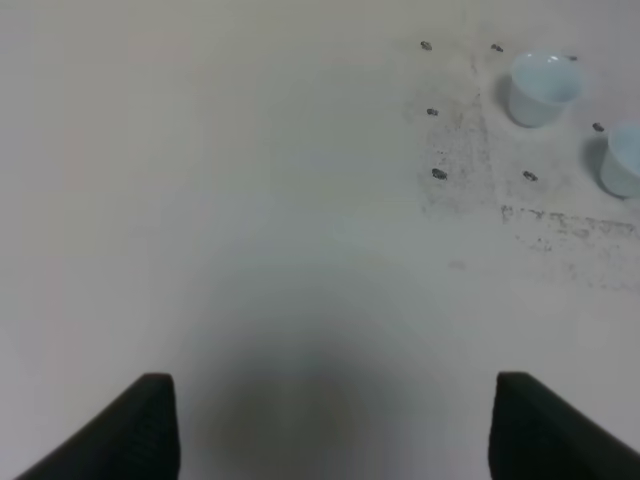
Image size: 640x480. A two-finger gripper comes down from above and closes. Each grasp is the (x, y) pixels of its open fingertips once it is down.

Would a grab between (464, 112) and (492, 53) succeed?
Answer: No

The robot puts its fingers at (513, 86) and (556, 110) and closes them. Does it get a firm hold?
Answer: No

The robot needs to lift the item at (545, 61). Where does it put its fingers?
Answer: [[491, 78], [579, 119]]

